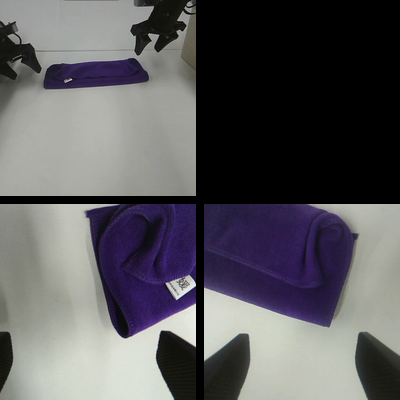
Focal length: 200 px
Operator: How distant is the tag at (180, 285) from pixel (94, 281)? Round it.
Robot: 4 in
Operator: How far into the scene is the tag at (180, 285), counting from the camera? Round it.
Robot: 9 in
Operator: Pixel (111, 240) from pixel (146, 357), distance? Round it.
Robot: 5 in
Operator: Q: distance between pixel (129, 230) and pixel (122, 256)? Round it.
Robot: 1 in
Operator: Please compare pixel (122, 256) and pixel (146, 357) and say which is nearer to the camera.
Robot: pixel (122, 256)
